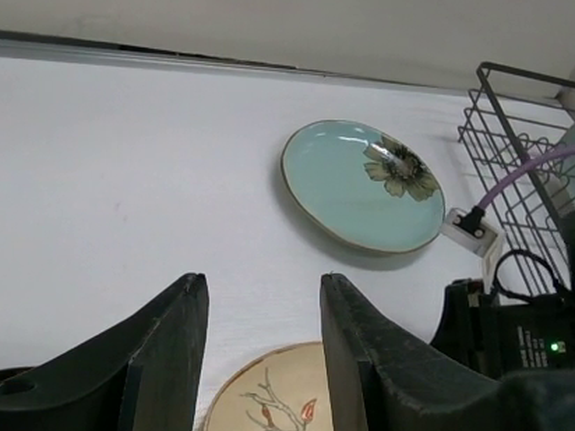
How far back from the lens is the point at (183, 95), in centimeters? approximately 65.6 centimeters
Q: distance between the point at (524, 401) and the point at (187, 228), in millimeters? approximately 505 millimeters
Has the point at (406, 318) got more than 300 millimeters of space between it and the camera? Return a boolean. true
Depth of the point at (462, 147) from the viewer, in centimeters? approximately 76.6 centimeters
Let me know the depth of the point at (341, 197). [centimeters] approximately 61.2 centimeters
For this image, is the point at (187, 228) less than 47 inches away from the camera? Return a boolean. true
